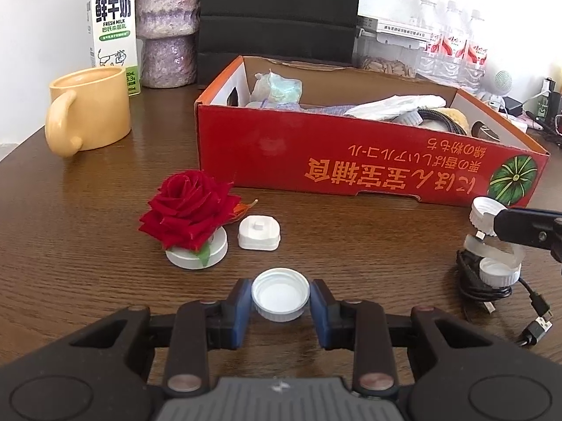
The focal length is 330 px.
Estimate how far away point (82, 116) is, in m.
0.29
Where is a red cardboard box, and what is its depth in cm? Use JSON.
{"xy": [371, 163], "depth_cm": 25.3}
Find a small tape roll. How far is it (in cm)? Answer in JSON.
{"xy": [479, 247], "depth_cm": 18.7}
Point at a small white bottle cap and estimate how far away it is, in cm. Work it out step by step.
Position in the image: (281, 300)
Endpoints: (280, 267), (280, 322)
Apparent size = 322 − 267 = 55 px
Physical size ≈ 2.8 cm
Distance = focal length × physical size / apparent size = 330 × 2.8 / 55 = 16.8 cm
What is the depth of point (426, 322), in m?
0.08
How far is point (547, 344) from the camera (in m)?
0.15
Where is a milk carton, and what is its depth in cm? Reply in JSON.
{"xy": [112, 23], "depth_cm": 40.1}
